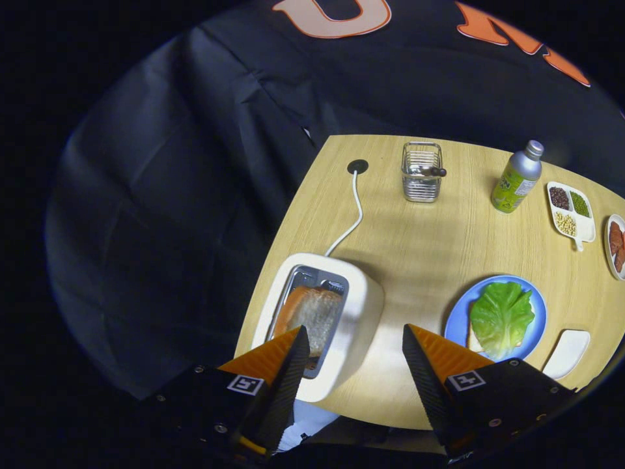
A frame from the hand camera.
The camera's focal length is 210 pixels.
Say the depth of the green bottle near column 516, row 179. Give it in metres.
About 0.220 m.
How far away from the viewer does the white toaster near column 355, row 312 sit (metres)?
0.223 m.
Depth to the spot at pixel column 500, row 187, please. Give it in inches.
About 10.9 in from the camera.
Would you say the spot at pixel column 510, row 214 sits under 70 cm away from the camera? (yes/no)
Yes.
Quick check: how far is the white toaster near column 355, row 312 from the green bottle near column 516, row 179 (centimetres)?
Best guess: 35.5 cm.
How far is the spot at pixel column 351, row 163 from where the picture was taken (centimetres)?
The depth is 54.4 cm.
